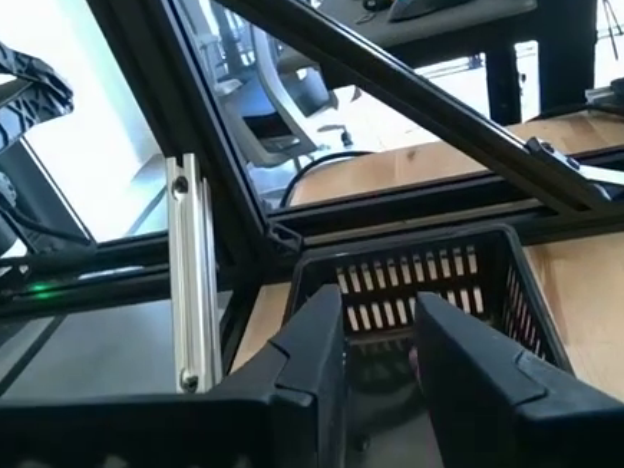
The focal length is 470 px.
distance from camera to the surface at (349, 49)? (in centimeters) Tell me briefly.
The camera sees the surface at (349, 49) at a depth of 23.3 centimeters.

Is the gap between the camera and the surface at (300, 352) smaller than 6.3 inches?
yep

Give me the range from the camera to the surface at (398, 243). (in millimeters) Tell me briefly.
Seen from the camera, the surface at (398, 243) lies at a depth of 248 millimeters.

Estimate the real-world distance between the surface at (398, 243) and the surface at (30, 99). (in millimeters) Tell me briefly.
The distance from the surface at (398, 243) to the surface at (30, 99) is 477 millimeters.

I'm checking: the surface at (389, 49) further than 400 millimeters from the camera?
yep

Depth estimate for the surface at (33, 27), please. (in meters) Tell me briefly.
The surface at (33, 27) sits 1.828 meters from the camera.

